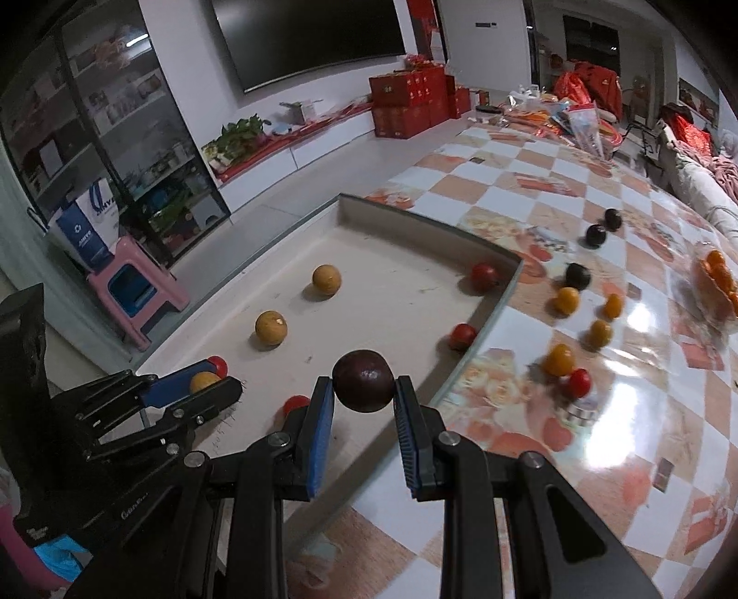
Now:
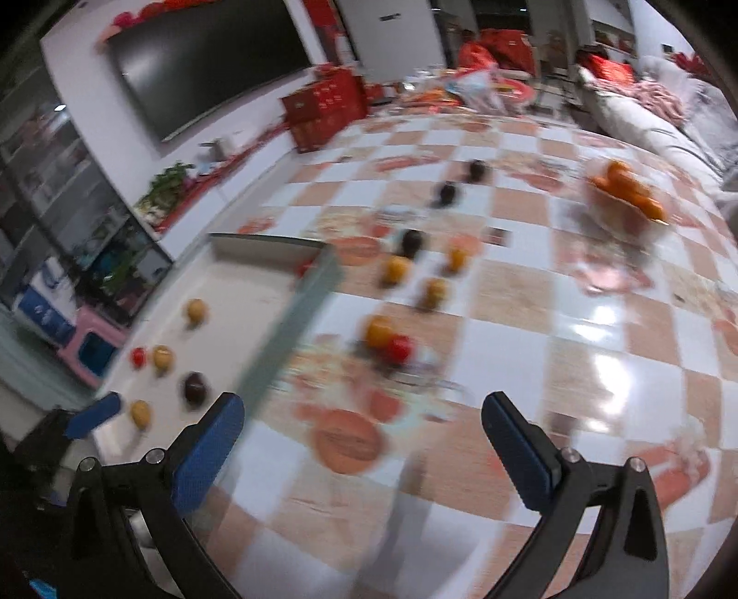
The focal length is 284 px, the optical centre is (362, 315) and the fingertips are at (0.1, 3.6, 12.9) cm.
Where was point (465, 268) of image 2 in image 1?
[616, 316]
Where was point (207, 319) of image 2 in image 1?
[336, 291]
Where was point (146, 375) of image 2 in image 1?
[237, 341]
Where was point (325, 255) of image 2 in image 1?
[519, 268]
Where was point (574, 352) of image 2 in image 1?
[678, 411]
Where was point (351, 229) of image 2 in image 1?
[508, 240]
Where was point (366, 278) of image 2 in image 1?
[534, 300]
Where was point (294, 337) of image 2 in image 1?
[478, 346]
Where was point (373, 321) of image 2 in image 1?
[558, 348]
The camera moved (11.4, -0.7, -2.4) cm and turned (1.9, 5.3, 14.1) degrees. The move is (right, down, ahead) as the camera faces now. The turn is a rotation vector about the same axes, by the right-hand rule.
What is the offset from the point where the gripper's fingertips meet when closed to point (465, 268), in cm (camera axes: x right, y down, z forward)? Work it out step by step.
In image 1: (616, 316)
Lens distortion: too large to triangulate
Depth by eye ≈ 21.5 cm
Right of the camera ≈ 8.3 cm
Down from the camera ≈ -3.8 cm
Offset = (right, down, depth) - fingertips = (8.3, -3.8, 21.5) - (0.1, 3.6, 12.9) = (8.2, -7.4, 8.6) cm
Between the fingers? no
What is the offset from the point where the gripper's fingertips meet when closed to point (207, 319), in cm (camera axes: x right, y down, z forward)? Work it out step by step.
In image 1: (336, 291)
Lens distortion: too large to triangulate
Depth by eye ≈ 26.5 cm
Right of the camera ≈ -16.2 cm
Down from the camera ≈ 0.4 cm
Offset = (right, down, depth) - fingertips = (-16.2, 0.4, 26.5) - (0.1, 3.6, 12.9) = (-16.3, -3.2, 13.6) cm
Between the fingers? no
